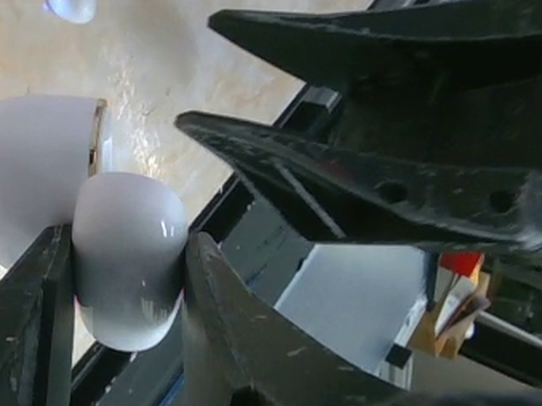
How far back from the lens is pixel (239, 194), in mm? 459 millimetres
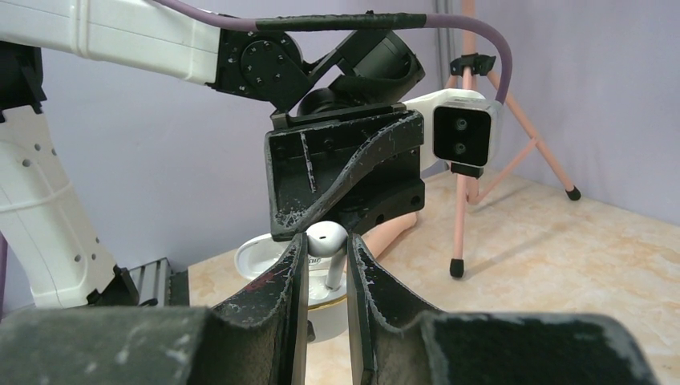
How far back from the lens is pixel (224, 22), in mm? 244 millimetres
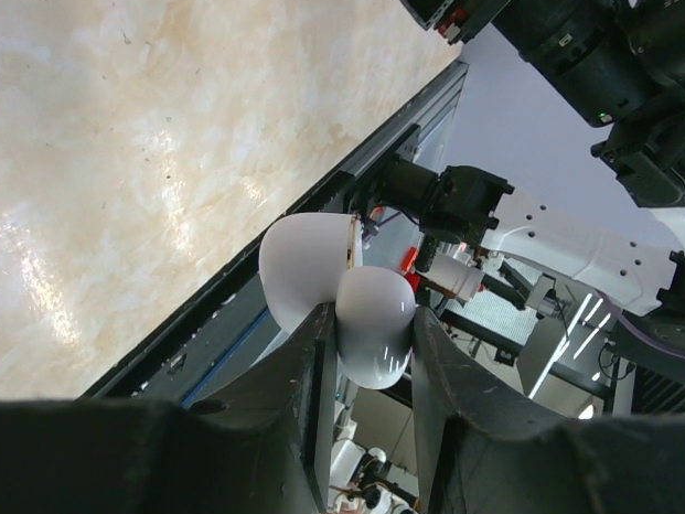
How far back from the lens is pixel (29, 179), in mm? 191 millimetres
